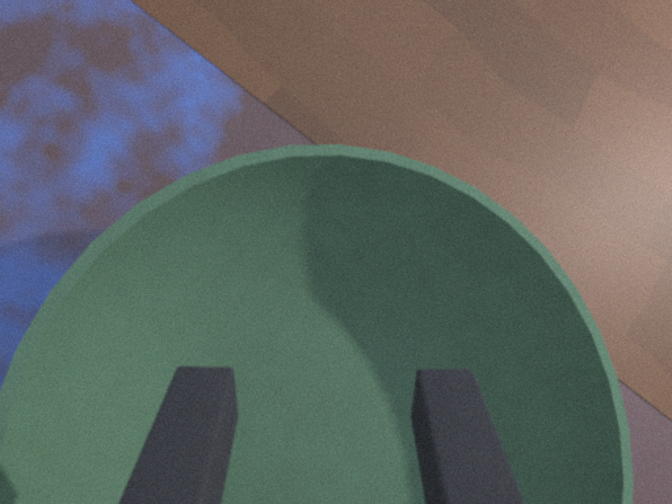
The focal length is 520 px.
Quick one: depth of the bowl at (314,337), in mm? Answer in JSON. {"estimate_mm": 156}
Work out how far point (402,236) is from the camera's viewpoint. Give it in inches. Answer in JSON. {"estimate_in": 6.1}
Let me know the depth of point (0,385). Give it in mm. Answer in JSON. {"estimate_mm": 137}
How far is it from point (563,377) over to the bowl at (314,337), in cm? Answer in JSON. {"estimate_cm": 7.2}
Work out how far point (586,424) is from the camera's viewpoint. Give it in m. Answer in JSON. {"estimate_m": 0.143}
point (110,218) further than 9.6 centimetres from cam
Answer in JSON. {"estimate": true}
